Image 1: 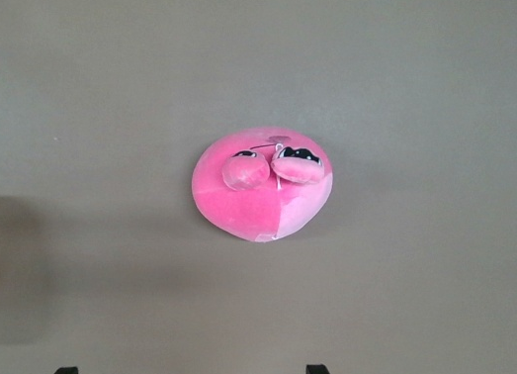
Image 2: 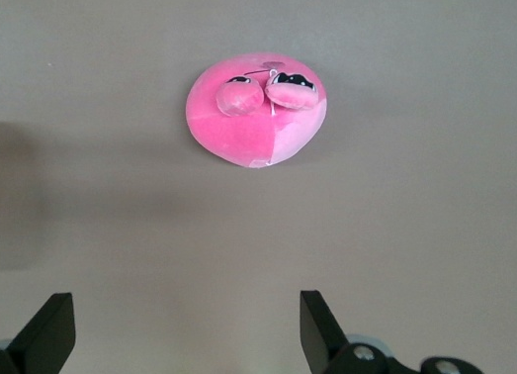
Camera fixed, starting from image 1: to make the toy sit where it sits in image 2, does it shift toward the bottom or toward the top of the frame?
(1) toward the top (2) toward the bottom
(1)
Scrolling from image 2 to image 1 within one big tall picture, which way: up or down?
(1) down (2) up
(2)
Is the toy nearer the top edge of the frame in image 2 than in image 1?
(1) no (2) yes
(2)
